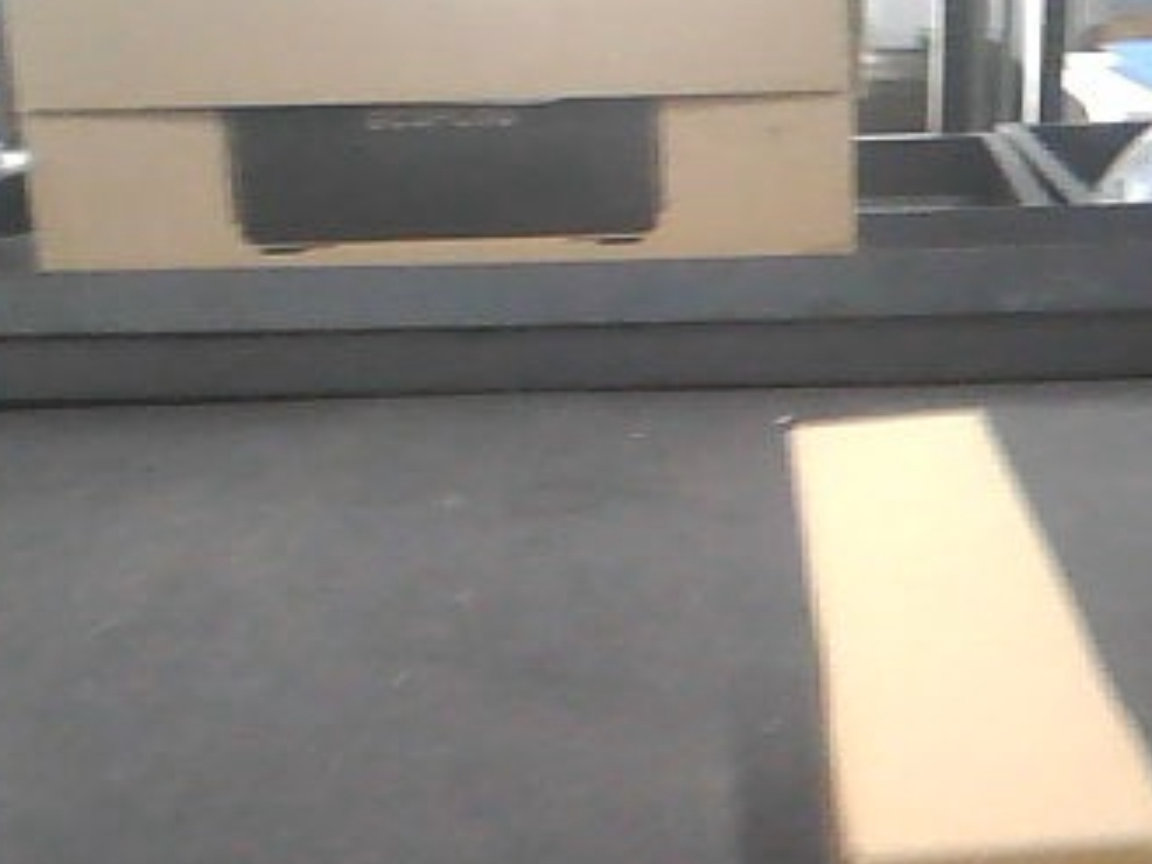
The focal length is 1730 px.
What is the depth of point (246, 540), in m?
0.790
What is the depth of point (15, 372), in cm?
96.9
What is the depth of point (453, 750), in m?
0.603
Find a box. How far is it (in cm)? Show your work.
Position in the image: (474, 54)
Endpoints: (9, 69), (853, 44)
Size in pixels = sqrt((853 - 9)^2 + (69 - 44)^2) = 844 px
Real size ≈ 45.2 cm
Distance from the camera = focal length * real size / size in pixels = 1730 * 45.2 / 844 = 92.6 cm
